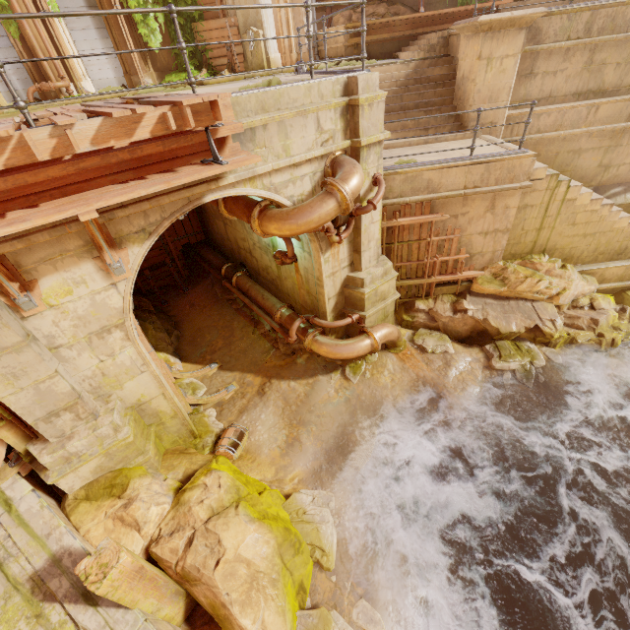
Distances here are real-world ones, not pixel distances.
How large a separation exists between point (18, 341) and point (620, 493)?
1101 centimetres

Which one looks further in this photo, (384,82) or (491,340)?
(384,82)

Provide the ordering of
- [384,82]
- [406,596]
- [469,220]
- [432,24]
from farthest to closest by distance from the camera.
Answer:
1. [432,24]
2. [384,82]
3. [469,220]
4. [406,596]

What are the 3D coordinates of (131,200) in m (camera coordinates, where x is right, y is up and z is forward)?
(-2.56, 1.60, 4.39)

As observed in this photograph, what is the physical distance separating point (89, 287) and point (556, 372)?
10.7m

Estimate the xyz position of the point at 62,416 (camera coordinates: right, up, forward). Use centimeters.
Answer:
(-395, -159, 493)

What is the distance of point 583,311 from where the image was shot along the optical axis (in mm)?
9336

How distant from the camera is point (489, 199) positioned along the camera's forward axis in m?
7.91

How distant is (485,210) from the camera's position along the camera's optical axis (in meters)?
8.08

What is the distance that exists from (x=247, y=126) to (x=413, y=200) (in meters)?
4.45

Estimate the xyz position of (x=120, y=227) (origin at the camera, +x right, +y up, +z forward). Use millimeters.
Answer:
(-2748, 1232, 4453)

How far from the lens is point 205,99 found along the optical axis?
11.6ft

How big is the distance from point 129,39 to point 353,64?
8.06 meters

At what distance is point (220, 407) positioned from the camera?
8.36 m

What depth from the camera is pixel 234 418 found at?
7.96m

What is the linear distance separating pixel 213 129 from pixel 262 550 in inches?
252

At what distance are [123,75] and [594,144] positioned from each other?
54.3 ft

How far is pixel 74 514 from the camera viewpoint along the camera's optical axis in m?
5.02

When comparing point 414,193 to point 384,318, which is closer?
point 414,193

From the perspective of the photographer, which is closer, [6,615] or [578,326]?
[6,615]

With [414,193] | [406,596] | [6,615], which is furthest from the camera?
[414,193]

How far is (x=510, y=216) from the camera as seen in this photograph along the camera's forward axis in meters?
8.22

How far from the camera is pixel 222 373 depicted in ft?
30.6
